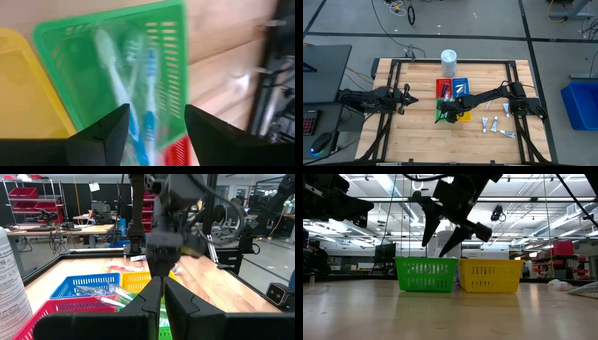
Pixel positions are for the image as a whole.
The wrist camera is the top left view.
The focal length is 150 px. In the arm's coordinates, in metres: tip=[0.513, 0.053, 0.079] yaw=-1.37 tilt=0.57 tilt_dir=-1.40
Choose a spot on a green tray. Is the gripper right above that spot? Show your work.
Green tray: at (111, 18)
Spot straight below the gripper: (131, 88)
Offset right in the image ~ -0.021 m
Offset up in the image ~ 0.061 m
Image right, in the arm's axes = (cos(yaw), sin(yaw)) = (cos(-1.37), sin(-1.37)) = (0.199, -0.980)
Image up, in the arm's axes = (-sin(yaw), cos(yaw)) = (0.980, 0.199)
Move = offset right * image right + offset up * image up = -0.021 * (0.199, -0.980) + 0.061 * (0.980, 0.199) = (0.056, 0.033) m
Goal = tip + move = (0.513, 0.053) + (0.056, 0.033) = (0.569, 0.086) m
Distance to move = sqrt(0.056**2 + 0.033**2) = 0.065 m
Lined up (within 0.02 m)? 0.065 >= 0.02, so no
